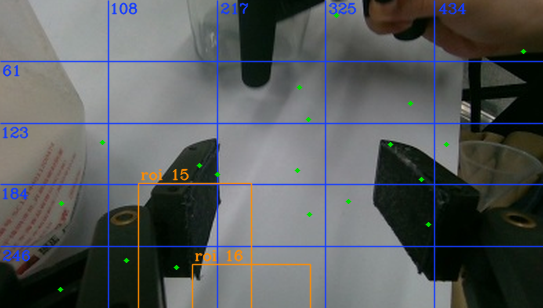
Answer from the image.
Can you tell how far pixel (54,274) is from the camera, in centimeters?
6.0 centimeters.
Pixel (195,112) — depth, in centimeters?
19.8 centimeters.
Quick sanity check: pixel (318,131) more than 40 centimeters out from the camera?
No.
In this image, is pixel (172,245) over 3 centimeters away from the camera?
Yes.
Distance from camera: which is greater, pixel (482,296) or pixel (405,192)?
Pixel (405,192).
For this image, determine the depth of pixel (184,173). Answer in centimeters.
8.2 centimeters.
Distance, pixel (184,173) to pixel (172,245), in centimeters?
1.9 centimeters.
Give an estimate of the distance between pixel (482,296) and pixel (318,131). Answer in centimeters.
16.1 centimeters.
